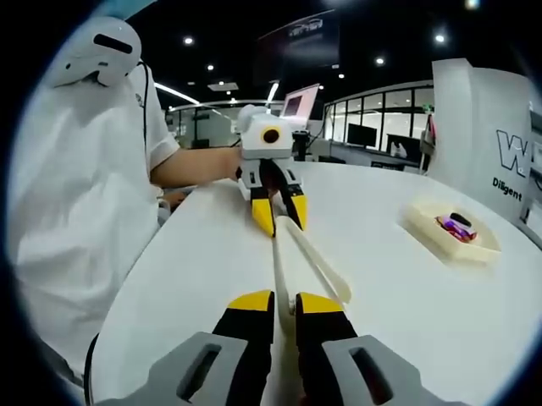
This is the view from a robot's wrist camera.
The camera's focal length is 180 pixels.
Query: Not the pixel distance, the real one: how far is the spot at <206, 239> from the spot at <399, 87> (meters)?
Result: 4.62
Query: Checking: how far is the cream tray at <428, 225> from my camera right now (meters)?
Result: 0.19
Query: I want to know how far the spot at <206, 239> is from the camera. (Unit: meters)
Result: 0.19
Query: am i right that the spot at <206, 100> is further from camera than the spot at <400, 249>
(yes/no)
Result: Yes
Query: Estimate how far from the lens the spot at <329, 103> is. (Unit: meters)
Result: 4.84
